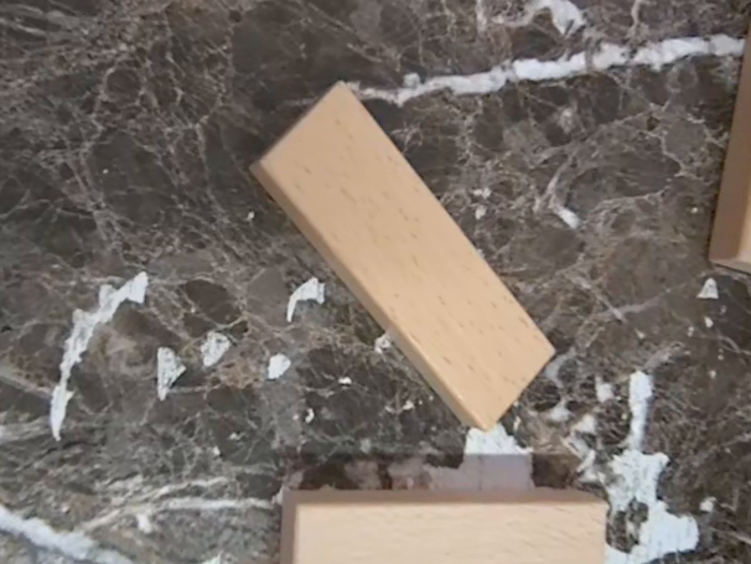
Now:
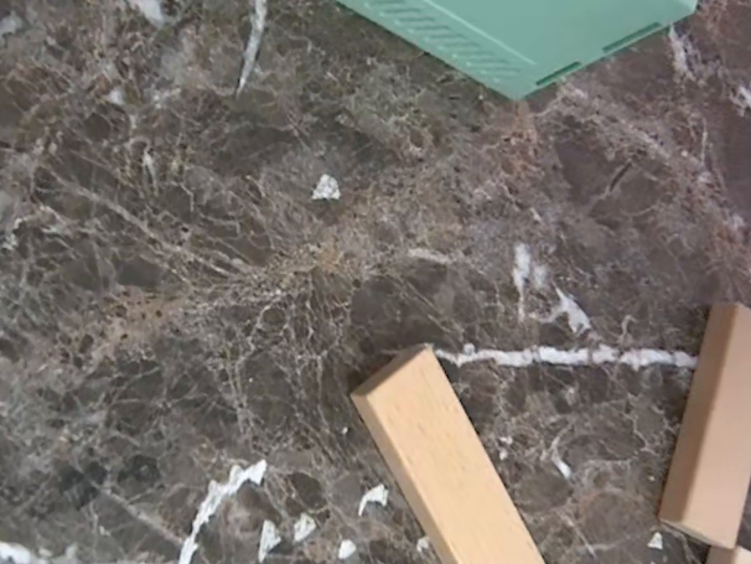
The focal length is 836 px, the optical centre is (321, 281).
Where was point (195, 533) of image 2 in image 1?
[65, 379]
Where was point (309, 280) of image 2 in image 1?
[165, 24]
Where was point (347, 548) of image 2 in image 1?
[279, 365]
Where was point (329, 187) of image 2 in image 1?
out of view
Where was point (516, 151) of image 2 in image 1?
out of view
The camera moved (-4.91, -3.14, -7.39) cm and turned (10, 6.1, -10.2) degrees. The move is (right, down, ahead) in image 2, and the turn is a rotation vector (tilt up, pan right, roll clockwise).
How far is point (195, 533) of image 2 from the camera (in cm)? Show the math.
In image 1: (65, 379)
Lens distortion: small, but non-square pixels can throw off triangulation
Depth by eye ≈ 26.3 cm
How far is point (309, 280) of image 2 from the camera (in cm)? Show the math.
In image 1: (165, 24)
Lens distortion: small, but non-square pixels can throw off triangulation
Depth by eye ≈ 28.6 cm
